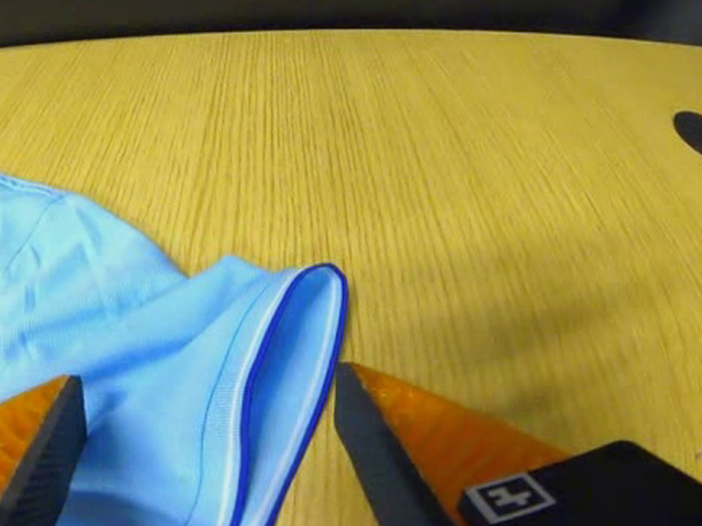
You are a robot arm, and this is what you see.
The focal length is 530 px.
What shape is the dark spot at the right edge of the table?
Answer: Round or oval
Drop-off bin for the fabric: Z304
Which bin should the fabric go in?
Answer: Bin Z304
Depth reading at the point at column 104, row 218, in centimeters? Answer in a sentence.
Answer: I'd estimate 20.4 centimeters.
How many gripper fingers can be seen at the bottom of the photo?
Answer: There are two gripper fingers.
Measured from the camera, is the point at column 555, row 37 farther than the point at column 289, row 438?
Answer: yes
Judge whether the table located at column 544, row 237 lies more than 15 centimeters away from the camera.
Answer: yes
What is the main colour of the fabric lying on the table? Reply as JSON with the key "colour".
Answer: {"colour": "light blue"}
